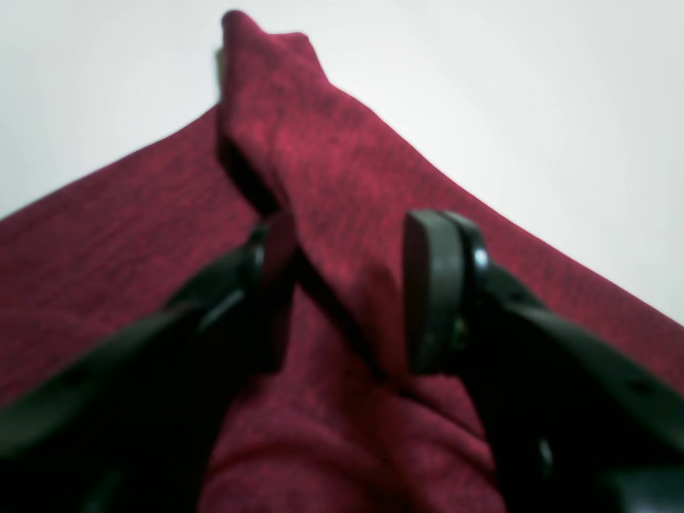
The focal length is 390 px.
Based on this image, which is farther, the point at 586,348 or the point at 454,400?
the point at 454,400

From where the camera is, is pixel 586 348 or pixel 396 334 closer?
pixel 586 348

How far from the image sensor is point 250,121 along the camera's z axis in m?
0.134

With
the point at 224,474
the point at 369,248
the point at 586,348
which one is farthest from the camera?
the point at 369,248

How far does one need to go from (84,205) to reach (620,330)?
0.681ft

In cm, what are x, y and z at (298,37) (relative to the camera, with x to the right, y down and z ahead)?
(-1.7, -8.8, 15.7)

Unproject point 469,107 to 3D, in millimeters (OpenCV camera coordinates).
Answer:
(61, -71, 183)

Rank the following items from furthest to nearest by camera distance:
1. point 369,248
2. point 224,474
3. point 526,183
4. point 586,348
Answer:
point 526,183 > point 369,248 > point 224,474 > point 586,348

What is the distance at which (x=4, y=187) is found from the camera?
0.121 m

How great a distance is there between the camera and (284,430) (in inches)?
4.52

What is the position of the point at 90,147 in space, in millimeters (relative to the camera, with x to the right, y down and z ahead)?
(-83, -36, 131)

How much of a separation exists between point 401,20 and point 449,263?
15.7 centimetres

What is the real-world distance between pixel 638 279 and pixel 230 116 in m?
0.194

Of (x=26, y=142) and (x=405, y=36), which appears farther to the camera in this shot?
(x=405, y=36)

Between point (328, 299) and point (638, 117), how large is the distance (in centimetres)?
21.8

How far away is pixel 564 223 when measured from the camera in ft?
0.579

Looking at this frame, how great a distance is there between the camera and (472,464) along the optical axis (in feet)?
0.408

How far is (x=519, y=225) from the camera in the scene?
169 millimetres

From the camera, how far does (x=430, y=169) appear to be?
0.155 metres

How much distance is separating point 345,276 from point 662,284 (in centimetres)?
16.3

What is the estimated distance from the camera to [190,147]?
0.452 feet

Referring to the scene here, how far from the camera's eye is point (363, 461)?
0.117 meters

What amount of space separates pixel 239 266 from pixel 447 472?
94 millimetres
